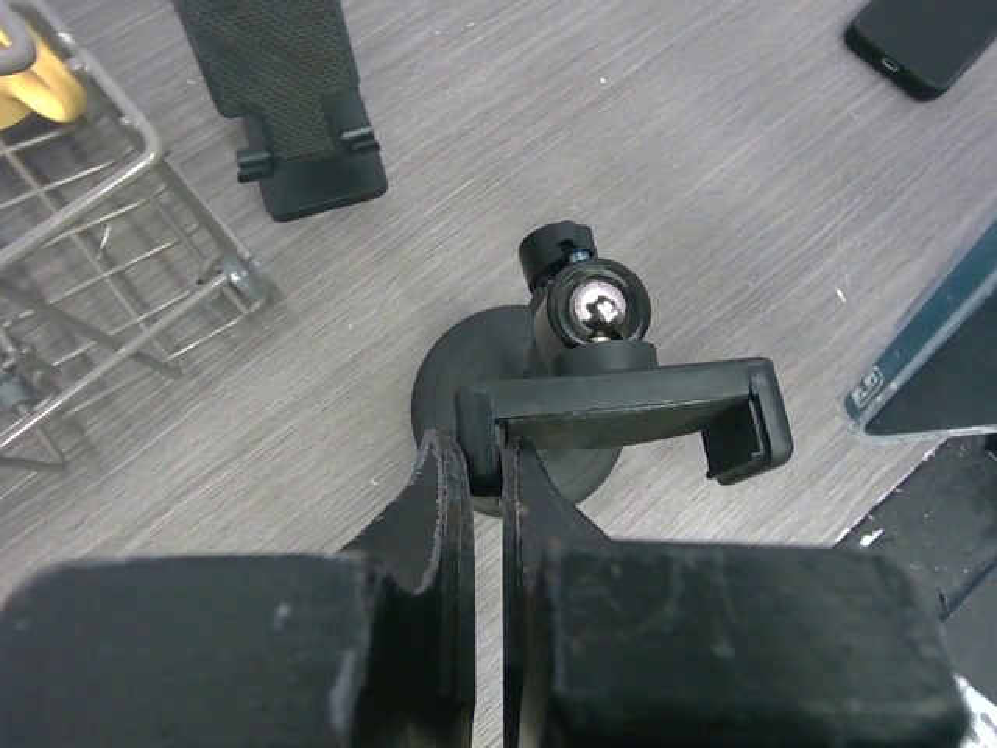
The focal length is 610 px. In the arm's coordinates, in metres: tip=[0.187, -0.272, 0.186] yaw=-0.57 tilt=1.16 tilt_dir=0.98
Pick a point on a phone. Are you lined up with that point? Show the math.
Phone: at (923, 42)
Spot straight below the gripper: (486, 452)
Error right in the image: about 0.285 m
Error up in the image: about 0.289 m
Image right, in the arm's axes = (cos(yaw), sin(yaw)) = (cos(-0.57), sin(-0.57)) = (0.842, -0.540)
Image up, in the arm's axes = (-sin(yaw), cos(yaw)) = (0.540, 0.842)
Move = error right * image right + error up * image up = 0.285 * (0.842, -0.540) + 0.289 * (0.540, 0.842) = (0.396, 0.089) m
New position = tip + move = (0.187, -0.272) + (0.396, 0.089) = (0.583, -0.183) m
Length of the move = sqrt(0.396^2 + 0.089^2) = 0.406 m
Lined up (within 0.02 m)? 0.406 >= 0.02, so no
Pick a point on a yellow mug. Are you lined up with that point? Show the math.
Yellow mug: at (47, 89)
Spot straight below the gripper: (486, 452)
Error right in the image: about -0.205 m
Error up in the image: about 0.188 m
Image right, in the arm's axes = (cos(yaw), sin(yaw)) = (cos(-0.57), sin(-0.57)) = (0.842, -0.540)
Image up, in the arm's axes = (-sin(yaw), cos(yaw)) = (0.540, 0.842)
Move = error right * image right + error up * image up = -0.205 * (0.842, -0.540) + 0.188 * (0.540, 0.842) = (-0.071, 0.269) m
New position = tip + move = (0.187, -0.272) + (-0.071, 0.269) = (0.116, -0.003) m
Length of the move = sqrt((-0.071)^2 + 0.269^2) = 0.278 m
Lined up (within 0.02 m)? 0.278 >= 0.02, so no
